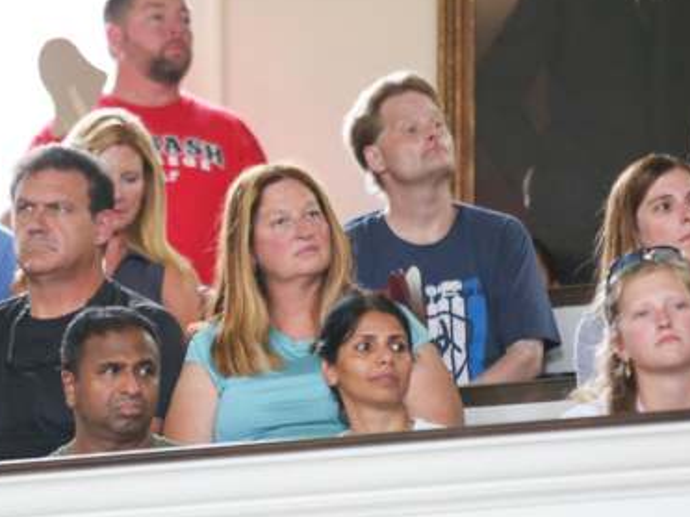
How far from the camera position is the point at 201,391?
12.2 metres

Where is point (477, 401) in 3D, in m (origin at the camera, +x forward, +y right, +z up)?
(13.29, 0.27, -0.29)

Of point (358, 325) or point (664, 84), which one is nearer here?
point (358, 325)

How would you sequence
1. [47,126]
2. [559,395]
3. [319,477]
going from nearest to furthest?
[319,477] < [559,395] < [47,126]

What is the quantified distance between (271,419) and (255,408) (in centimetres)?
4

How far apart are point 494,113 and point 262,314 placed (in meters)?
3.96

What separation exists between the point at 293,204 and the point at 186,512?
1428 millimetres

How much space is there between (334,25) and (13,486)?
5600 millimetres

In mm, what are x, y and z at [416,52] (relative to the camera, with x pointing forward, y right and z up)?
(16592, 184, 530)

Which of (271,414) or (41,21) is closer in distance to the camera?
(271,414)

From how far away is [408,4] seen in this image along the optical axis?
16.7 m

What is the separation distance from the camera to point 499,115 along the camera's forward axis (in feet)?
53.3

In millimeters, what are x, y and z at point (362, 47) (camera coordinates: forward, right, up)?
(16723, 46, 549)

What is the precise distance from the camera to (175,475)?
36.8 feet

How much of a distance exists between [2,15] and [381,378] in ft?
19.3

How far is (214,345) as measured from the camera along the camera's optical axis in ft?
40.4

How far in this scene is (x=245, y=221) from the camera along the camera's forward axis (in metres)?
12.5

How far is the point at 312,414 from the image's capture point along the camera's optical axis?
39.8 feet

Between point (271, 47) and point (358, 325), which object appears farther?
point (271, 47)

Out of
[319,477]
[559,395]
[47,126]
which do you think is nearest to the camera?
[319,477]

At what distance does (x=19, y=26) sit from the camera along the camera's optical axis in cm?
1753

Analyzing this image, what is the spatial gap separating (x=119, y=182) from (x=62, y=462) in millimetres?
2409

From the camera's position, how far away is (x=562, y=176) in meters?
16.1
